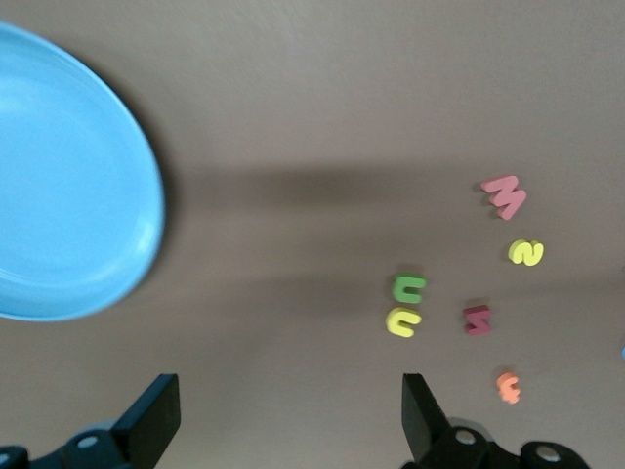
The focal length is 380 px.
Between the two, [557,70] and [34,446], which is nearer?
[557,70]

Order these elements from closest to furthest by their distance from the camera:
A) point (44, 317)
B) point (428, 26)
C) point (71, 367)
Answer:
1. point (428, 26)
2. point (44, 317)
3. point (71, 367)

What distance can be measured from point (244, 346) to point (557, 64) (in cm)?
32.2

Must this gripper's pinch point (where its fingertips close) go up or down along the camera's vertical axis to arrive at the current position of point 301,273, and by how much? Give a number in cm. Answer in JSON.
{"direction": "up", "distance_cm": 3.5}

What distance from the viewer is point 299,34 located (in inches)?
9.78

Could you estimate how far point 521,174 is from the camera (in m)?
0.289

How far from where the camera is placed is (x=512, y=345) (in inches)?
13.52

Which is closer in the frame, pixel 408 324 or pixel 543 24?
pixel 543 24

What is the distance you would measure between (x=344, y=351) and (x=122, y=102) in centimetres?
26.0

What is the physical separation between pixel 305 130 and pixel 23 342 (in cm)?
29.1

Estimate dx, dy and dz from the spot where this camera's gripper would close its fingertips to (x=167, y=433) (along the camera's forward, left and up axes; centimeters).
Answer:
(-2.6, 4.4, -0.9)

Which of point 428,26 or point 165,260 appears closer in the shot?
point 428,26

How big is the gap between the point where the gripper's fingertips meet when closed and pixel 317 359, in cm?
17.7

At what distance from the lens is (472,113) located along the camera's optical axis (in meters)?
0.272

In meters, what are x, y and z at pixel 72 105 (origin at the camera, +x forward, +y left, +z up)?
(0.248, 0.160, 0.088)

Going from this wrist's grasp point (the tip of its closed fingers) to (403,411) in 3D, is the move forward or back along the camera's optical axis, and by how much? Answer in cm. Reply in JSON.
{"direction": "back", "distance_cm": 1.8}

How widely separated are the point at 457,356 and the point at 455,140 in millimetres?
193

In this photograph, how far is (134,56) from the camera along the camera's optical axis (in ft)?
0.808

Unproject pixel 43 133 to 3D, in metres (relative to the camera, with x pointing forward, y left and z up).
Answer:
(0.254, 0.184, 0.071)

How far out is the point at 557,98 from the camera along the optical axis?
10.68 inches

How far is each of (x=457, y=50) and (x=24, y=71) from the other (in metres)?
0.283

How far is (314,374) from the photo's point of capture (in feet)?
1.119

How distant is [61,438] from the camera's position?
0.347m

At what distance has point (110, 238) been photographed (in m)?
0.278

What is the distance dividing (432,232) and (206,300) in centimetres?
19.1

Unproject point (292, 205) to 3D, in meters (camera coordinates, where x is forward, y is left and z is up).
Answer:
(0.287, 0.017, 0.025)

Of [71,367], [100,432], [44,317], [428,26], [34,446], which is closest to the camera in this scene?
[100,432]
